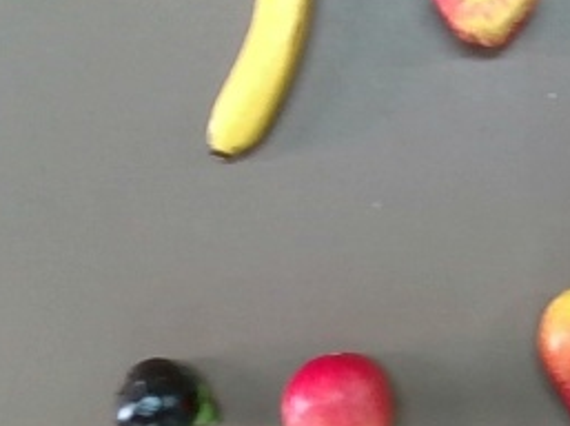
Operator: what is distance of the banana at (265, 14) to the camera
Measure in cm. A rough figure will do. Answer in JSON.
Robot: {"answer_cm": 60}
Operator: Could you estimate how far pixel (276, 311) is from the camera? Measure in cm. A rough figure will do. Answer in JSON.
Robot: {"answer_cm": 65}
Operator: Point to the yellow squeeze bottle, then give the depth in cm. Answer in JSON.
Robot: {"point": null, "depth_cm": null}
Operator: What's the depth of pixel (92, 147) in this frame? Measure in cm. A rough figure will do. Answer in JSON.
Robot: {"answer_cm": 67}
